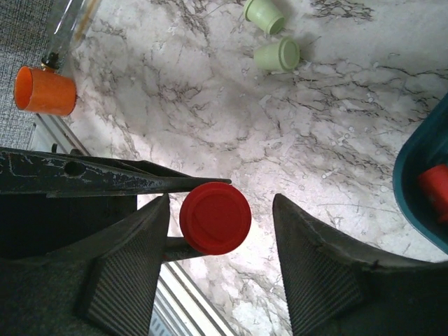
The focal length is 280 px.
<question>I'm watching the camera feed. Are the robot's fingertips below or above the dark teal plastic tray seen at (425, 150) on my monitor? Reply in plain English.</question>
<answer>In the picture, the robot's fingertips are below the dark teal plastic tray seen at (425, 150).</answer>
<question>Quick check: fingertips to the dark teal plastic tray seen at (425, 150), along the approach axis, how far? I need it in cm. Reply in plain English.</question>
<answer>7.8cm.</answer>
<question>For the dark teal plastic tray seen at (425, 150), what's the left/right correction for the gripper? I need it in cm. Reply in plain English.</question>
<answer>I'd say 17.5cm to the right.</answer>
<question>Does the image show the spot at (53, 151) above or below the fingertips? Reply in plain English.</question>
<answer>The spot at (53, 151) appears above the fingertips in the image.</answer>
